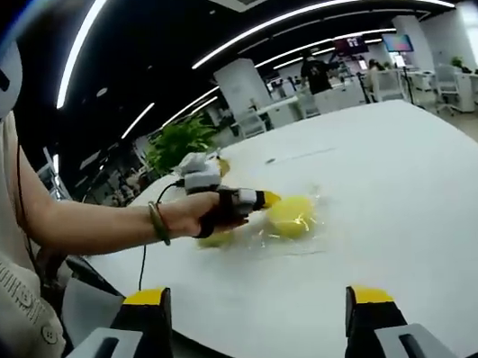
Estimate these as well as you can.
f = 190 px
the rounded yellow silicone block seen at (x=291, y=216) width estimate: 7 cm
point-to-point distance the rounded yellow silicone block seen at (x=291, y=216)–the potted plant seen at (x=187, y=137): 73 cm
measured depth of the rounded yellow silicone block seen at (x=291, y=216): 32 cm
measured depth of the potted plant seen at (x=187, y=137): 83 cm
